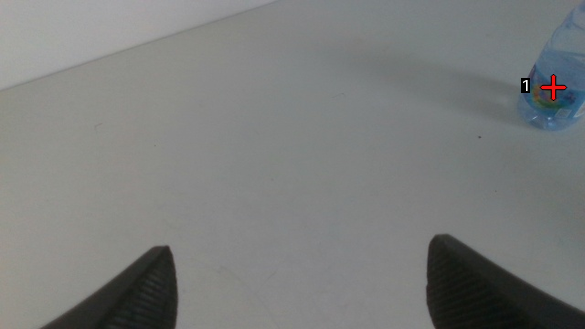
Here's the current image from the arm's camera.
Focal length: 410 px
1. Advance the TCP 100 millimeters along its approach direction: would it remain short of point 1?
Yes.
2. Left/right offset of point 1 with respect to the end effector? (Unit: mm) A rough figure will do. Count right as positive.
240
